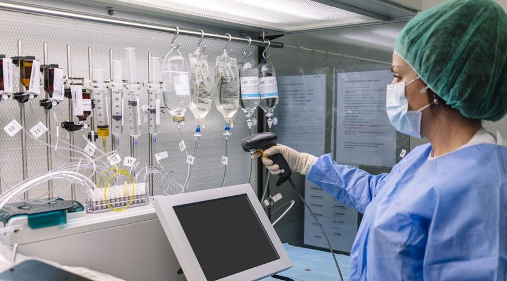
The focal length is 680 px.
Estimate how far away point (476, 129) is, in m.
1.402
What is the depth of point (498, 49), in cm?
133.7
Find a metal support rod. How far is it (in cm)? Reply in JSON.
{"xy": [22, 124], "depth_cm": 161.3}
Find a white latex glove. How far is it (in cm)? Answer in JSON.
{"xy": [289, 156], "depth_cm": 184.6}
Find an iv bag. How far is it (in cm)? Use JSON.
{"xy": [200, 87], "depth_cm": 187.9}
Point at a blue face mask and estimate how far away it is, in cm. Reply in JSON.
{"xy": [402, 111], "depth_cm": 144.6}
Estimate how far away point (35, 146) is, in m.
1.678
